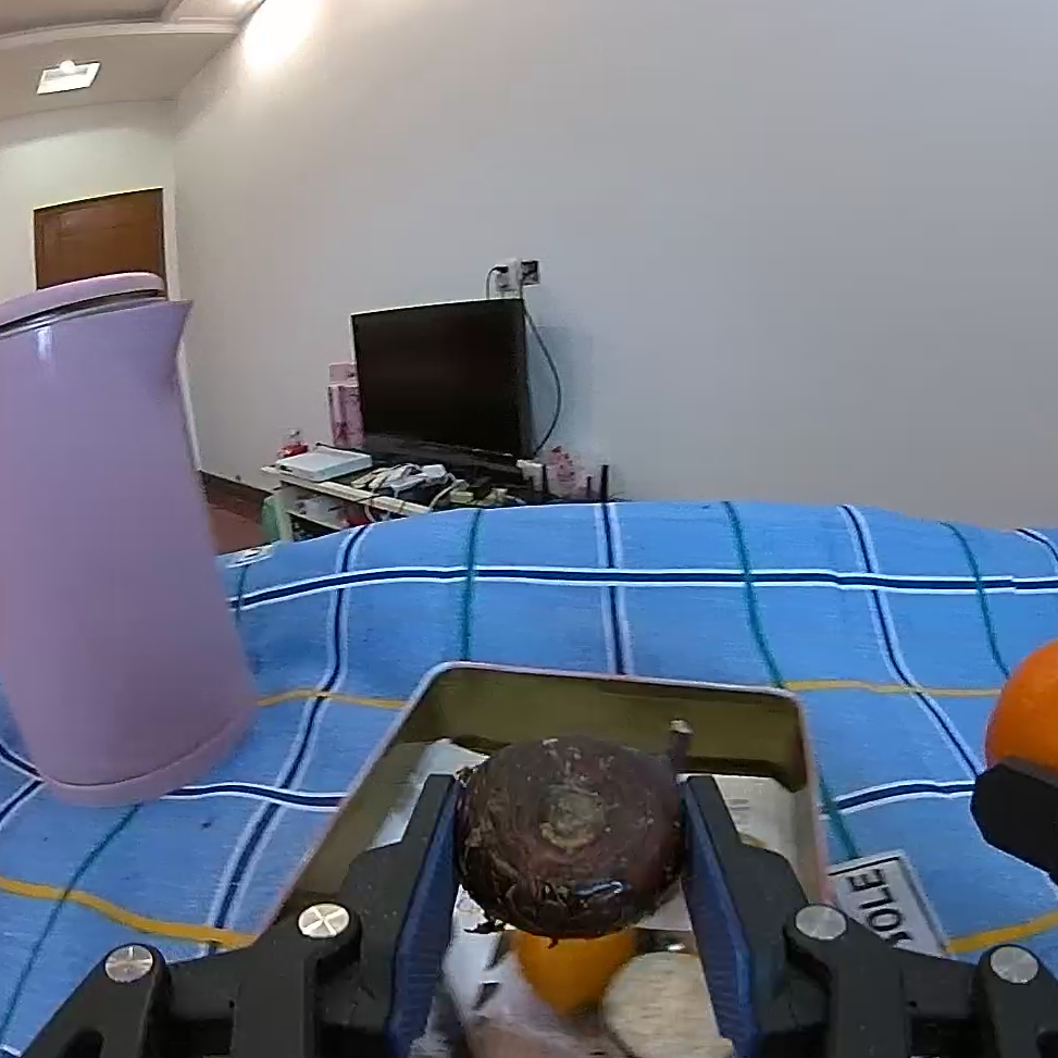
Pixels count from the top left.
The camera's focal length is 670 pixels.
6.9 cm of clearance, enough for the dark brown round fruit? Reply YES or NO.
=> YES.
